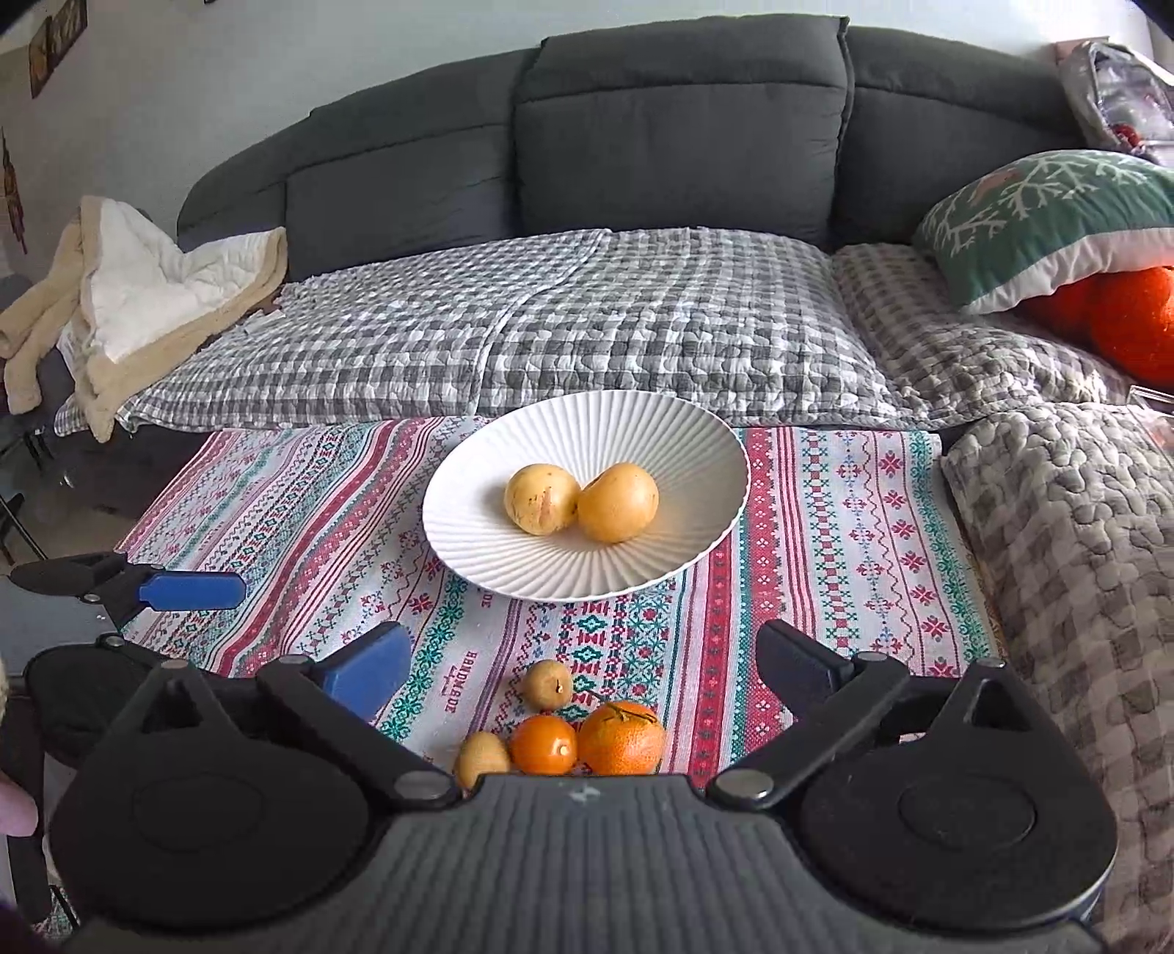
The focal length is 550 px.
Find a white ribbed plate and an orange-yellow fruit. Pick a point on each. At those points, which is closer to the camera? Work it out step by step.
White ribbed plate: pixel (588, 426), depth ≈ 41.6 cm
Orange-yellow fruit: pixel (618, 501), depth ≈ 32.3 cm
Depths: 32.3 < 41.6
Answer: orange-yellow fruit
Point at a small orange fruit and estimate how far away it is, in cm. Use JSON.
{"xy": [544, 743], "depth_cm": 22.2}
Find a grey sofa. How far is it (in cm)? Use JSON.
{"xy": [661, 147], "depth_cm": 73.6}
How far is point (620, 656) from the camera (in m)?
0.282
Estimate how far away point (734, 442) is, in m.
0.347
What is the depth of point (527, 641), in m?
0.301
